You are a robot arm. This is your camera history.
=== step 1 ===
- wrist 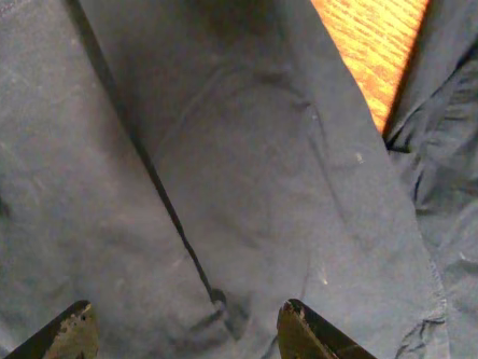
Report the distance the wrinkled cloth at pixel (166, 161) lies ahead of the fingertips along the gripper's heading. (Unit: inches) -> 4.8
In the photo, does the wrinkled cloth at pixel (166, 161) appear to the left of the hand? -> yes
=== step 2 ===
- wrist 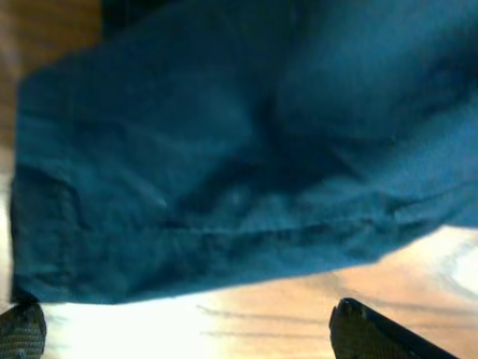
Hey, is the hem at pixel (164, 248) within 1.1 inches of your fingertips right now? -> no
